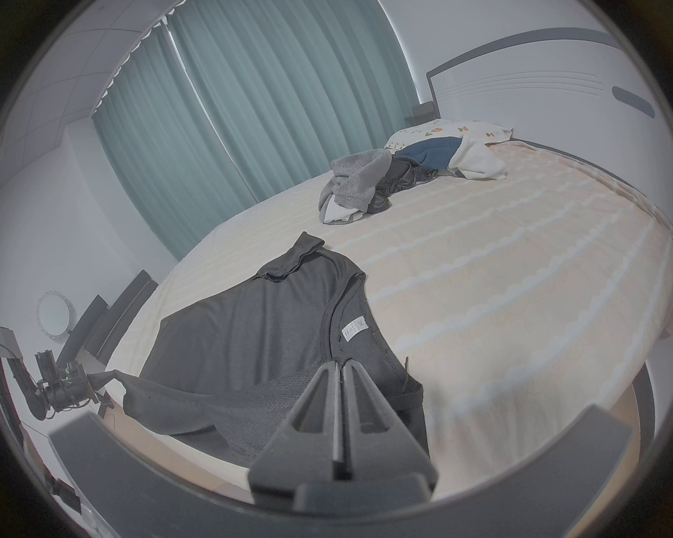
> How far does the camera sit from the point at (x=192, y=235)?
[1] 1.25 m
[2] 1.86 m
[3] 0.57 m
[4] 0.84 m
[2] 1.86 m
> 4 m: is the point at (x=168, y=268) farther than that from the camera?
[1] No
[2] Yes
[1] No
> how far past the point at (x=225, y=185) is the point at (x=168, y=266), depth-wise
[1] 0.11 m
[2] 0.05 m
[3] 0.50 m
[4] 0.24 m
[3] 0.50 m
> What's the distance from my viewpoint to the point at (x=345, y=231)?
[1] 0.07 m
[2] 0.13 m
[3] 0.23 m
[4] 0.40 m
[4] 0.40 m
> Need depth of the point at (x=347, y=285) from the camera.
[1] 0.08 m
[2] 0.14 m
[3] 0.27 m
[3] 0.27 m
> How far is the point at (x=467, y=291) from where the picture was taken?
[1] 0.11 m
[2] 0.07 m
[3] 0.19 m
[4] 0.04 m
[3] 0.19 m
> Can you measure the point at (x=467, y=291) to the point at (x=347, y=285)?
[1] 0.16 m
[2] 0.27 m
[1] 0.16 m
